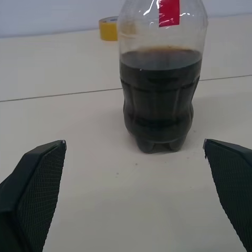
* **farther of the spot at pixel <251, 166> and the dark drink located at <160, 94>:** The dark drink located at <160, 94>
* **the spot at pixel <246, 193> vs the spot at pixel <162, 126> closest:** The spot at pixel <246, 193>
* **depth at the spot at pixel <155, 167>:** 7 inches
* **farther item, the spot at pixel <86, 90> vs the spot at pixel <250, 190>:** The spot at pixel <86, 90>
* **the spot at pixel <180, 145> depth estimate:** 8 inches
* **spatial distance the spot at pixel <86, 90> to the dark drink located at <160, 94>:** 7 inches
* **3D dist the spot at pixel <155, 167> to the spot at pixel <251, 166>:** 5 inches
